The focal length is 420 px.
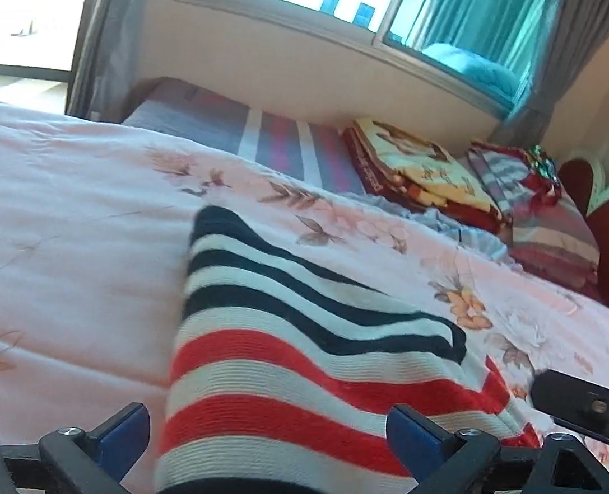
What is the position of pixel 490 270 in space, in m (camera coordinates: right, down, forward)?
(0.213, 0.021, 0.446)

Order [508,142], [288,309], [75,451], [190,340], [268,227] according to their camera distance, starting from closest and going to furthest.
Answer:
[75,451] < [190,340] < [288,309] < [268,227] < [508,142]

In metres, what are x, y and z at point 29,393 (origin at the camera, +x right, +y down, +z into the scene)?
(-0.126, 0.063, 0.153)

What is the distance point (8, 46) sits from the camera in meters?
2.35

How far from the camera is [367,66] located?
1654 millimetres

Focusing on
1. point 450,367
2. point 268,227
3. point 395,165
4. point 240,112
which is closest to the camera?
point 450,367

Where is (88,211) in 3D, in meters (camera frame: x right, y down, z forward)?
(-0.153, -0.030, 0.273)

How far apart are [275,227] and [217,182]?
7.1 cm

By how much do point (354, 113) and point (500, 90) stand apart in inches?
36.76

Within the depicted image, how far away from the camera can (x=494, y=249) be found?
1.04 m

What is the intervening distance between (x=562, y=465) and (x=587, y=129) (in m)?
2.36

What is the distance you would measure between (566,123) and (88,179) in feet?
7.21

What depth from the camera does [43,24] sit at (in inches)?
91.69

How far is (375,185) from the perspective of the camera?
1.29 metres

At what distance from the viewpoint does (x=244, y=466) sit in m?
0.13

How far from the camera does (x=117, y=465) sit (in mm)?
102

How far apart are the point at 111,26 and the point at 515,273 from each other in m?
1.59

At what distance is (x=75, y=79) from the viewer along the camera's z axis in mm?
1407

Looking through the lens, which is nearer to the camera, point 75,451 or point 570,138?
point 75,451

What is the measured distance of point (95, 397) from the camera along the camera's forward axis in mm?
169

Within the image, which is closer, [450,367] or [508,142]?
[450,367]

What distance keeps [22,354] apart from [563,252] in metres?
1.55

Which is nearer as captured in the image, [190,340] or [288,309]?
[190,340]
